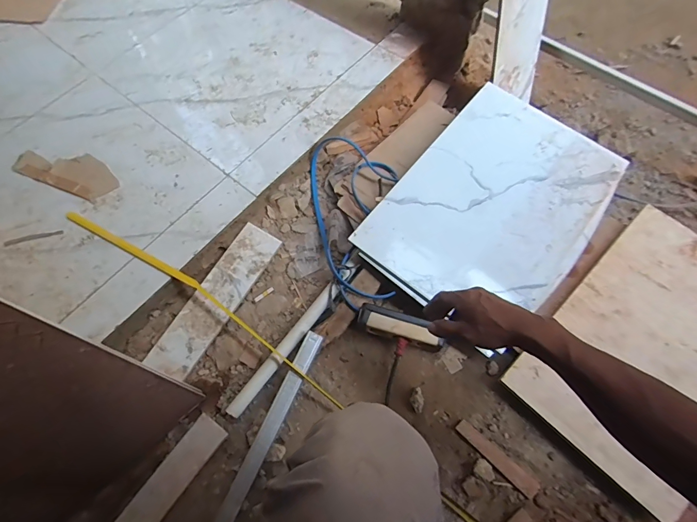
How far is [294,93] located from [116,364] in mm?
691

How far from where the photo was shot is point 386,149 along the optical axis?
87.5 centimetres

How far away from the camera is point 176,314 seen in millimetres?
772

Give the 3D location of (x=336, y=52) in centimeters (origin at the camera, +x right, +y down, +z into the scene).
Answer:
(-2.9, -51.7, 95.5)

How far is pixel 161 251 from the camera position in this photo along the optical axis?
0.749 meters

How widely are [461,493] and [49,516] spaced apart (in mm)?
641

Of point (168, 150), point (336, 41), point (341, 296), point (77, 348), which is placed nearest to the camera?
point (77, 348)

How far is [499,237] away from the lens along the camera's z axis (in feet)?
2.410

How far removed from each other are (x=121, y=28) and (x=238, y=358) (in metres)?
0.968

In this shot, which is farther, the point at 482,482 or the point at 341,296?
the point at 341,296

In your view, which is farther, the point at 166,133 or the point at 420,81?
the point at 420,81

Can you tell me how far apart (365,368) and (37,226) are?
0.727 metres

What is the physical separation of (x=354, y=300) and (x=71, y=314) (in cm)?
51.5

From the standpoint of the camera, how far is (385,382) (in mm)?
685

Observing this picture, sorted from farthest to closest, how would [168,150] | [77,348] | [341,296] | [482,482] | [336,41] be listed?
1. [336,41]
2. [168,150]
3. [341,296]
4. [482,482]
5. [77,348]

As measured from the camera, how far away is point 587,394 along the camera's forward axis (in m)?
0.398

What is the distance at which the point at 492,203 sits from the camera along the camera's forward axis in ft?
2.488

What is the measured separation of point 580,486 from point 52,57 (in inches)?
59.64

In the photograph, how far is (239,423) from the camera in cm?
68.7

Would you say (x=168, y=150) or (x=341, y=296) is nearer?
(x=341, y=296)

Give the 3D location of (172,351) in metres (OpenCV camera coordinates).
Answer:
(-0.329, 0.170, 0.724)

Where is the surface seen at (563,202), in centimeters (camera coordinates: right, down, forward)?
(42.6, -11.7, 76.5)

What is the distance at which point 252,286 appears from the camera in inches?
30.72
